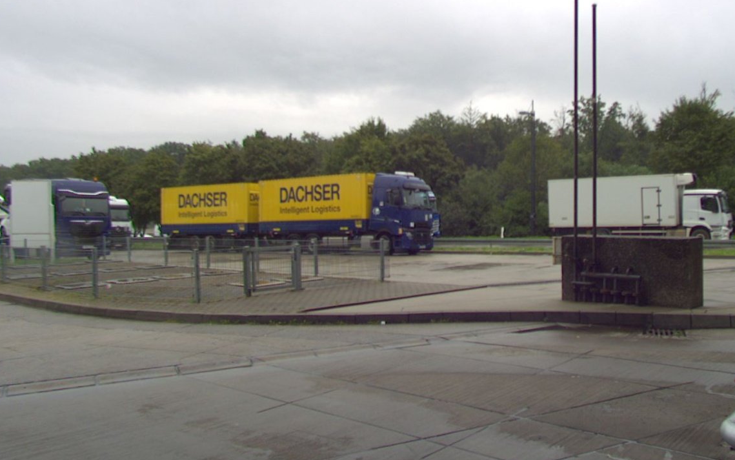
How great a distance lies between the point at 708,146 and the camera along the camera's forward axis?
130ft

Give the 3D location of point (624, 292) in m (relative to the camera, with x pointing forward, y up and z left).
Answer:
(9.71, -0.95, -4.01)

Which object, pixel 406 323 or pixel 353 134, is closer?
pixel 406 323

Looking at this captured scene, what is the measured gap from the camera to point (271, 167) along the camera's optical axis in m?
59.2

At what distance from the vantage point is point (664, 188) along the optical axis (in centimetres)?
3399

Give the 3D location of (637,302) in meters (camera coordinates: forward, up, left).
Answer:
(9.64, -1.09, -4.19)

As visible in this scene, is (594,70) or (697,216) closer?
(594,70)

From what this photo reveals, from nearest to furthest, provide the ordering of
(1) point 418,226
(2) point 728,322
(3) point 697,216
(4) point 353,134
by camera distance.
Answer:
(2) point 728,322, (1) point 418,226, (3) point 697,216, (4) point 353,134

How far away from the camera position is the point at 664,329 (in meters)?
8.68

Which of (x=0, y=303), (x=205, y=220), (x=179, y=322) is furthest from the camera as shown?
(x=205, y=220)

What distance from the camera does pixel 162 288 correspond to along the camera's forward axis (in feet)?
47.7

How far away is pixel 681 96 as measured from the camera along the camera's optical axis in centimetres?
4267

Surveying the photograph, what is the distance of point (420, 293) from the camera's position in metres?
12.3

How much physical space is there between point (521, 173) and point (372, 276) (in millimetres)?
34496

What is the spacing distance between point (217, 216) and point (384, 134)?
73.8ft

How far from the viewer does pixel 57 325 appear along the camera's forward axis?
35.7ft

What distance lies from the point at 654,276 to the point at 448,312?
3.20 metres

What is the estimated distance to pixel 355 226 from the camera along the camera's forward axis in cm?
3230

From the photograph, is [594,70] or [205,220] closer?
[594,70]

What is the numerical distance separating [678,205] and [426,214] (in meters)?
14.6

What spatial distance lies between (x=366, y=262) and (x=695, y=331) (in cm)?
731

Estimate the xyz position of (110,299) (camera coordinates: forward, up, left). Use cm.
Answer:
(1277, -126, 482)

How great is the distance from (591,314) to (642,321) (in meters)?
0.72
